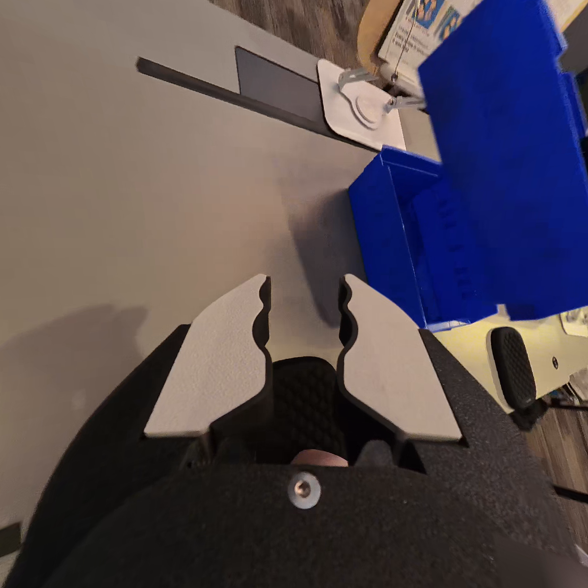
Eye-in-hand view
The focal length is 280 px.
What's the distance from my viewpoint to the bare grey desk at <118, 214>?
about 316 mm
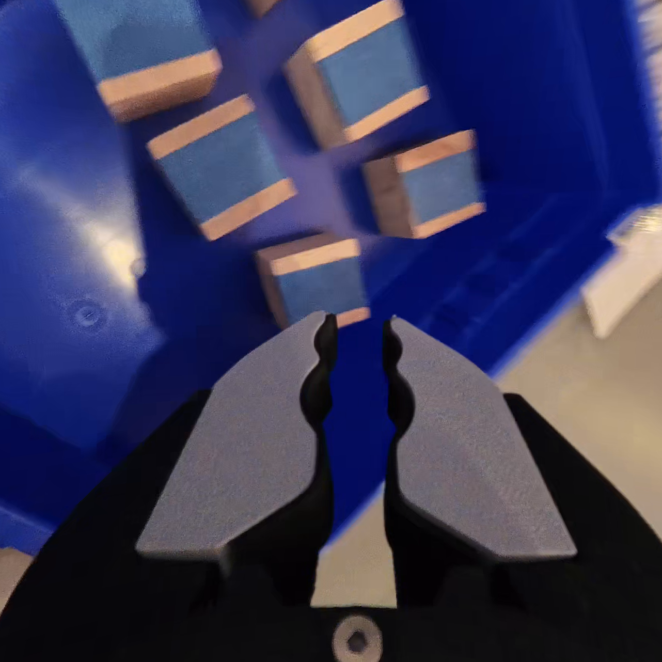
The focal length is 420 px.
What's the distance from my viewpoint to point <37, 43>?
about 169 mm
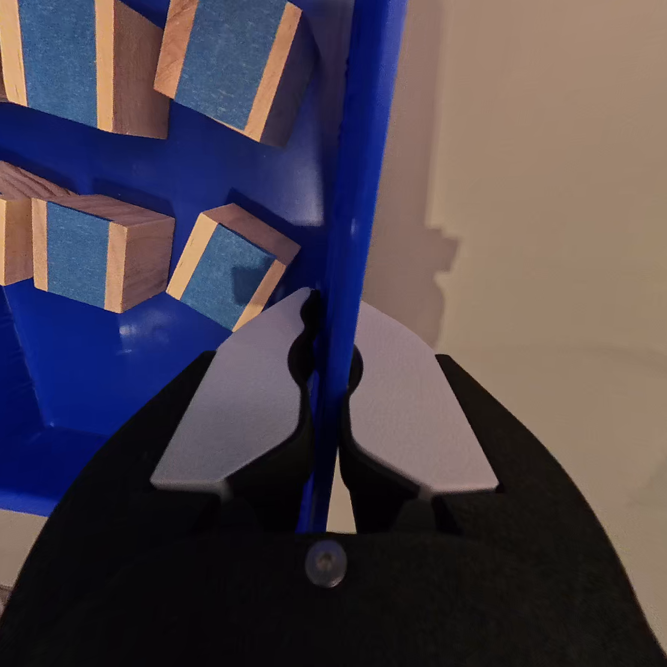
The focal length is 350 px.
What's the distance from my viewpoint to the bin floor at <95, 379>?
about 209 mm
